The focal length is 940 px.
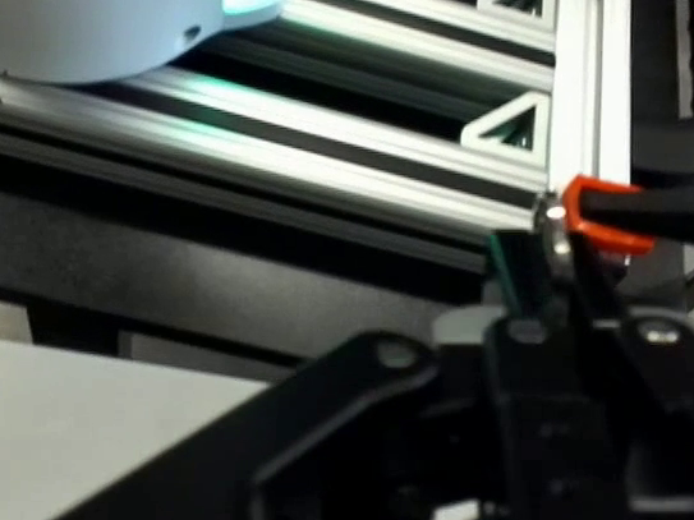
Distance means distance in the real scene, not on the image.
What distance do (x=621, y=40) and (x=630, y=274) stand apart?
0.111 meters

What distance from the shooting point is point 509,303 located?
145 millimetres

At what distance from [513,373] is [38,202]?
301 millimetres

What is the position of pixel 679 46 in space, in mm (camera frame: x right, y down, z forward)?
(184, -118, 509)

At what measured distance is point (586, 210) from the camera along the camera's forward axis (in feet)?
1.224

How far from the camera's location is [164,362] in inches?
15.21

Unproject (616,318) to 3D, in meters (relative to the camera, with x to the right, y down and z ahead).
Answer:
(0.039, 0.008, 0.134)

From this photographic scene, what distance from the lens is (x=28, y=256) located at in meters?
0.369

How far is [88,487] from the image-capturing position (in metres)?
0.300

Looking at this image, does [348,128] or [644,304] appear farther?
[644,304]

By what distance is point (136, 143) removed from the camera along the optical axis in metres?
0.360

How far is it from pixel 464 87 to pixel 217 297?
0.475ft

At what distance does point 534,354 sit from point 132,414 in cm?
21.4

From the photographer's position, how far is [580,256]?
155 mm

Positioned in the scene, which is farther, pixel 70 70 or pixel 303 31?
pixel 303 31

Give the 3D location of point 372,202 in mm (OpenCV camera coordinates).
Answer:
(10, -23, 372)

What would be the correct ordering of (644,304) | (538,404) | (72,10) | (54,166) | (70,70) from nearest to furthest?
(538,404)
(72,10)
(70,70)
(54,166)
(644,304)

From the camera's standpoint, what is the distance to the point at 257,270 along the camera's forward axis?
387 mm

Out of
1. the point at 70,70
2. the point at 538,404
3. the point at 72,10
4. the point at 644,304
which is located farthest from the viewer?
the point at 644,304

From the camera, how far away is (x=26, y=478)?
29.7 centimetres

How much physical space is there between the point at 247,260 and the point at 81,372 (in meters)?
0.094

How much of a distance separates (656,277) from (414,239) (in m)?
0.118

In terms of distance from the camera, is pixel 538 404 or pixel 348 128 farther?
pixel 348 128
